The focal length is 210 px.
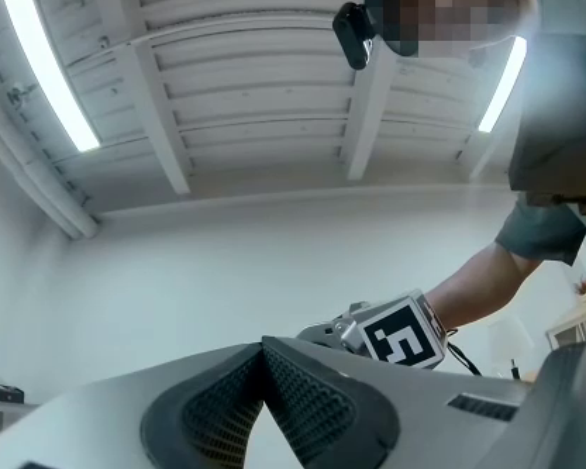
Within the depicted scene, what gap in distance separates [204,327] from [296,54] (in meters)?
2.099

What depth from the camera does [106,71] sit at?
0.986 meters

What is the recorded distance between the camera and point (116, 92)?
113.9cm

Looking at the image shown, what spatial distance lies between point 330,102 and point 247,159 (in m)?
0.906

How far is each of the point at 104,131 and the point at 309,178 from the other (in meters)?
2.012

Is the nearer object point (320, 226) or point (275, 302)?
point (275, 302)

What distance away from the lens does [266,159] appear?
6.386 feet

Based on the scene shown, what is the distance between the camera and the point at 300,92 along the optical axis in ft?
4.893

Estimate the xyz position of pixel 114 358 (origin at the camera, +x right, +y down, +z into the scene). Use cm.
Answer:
(-132.2, 97.4, 114.6)

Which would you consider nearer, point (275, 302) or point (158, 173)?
point (275, 302)

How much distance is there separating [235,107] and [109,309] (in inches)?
79.93

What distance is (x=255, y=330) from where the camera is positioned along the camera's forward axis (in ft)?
4.560

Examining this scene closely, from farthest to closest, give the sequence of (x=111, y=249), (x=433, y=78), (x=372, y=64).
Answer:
(x=111, y=249)
(x=433, y=78)
(x=372, y=64)

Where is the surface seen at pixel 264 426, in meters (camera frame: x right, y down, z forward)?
(-0.138, 1.165, 1.025)

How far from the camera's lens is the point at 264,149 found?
6.092ft

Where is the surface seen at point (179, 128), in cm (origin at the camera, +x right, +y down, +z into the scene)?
(-95.1, -91.3, 153.0)

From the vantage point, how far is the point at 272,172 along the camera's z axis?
81.27 inches

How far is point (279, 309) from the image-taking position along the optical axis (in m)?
1.484

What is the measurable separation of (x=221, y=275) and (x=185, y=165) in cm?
103.3

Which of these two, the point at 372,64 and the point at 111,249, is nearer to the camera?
the point at 372,64

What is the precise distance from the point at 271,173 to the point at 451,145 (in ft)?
6.788

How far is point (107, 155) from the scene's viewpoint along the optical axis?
154.4 centimetres

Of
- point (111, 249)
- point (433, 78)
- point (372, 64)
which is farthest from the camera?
point (111, 249)
